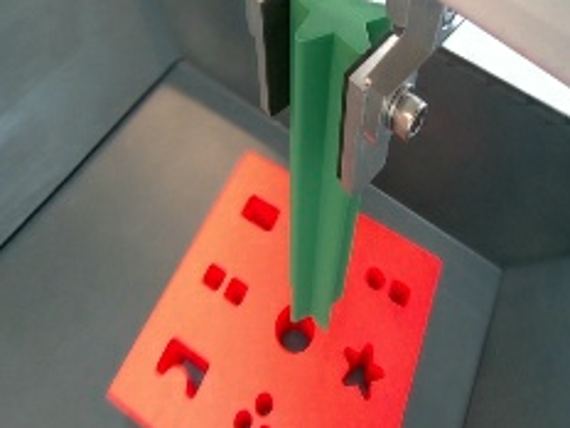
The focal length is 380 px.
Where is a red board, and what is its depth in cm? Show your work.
Position in the image: (219, 372)
Edges: (170, 285), (401, 416)
Apparent span = √((401 - 170)² + (416 - 285)²) = 266 px
True span ≈ 22.6 cm
Depth = focal length × true span / apparent span = 380 × 22.6 / 266 = 32.3 cm
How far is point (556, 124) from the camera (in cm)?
34.0
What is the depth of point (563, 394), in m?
0.319
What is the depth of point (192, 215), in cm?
45.4
